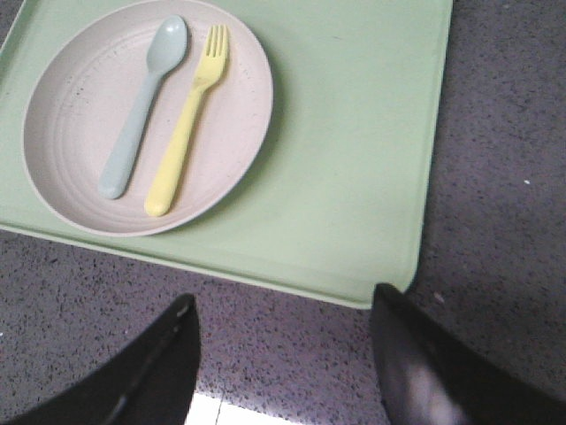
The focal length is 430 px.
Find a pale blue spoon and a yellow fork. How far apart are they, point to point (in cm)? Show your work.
Pale blue spoon: at (165, 53), depth ≈ 36.2 cm
Yellow fork: at (209, 73), depth ≈ 35.1 cm
Difference in the image plane ≈ 4.2 cm
Depth difference = 36.2 - 35.1 = 1.1 cm
Total distance = √(difference in the image plane² + depth difference²) = √(4.2² + 1.1²) = 4.3 cm
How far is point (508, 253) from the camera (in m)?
0.278
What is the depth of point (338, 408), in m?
0.267
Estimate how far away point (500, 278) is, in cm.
27.5
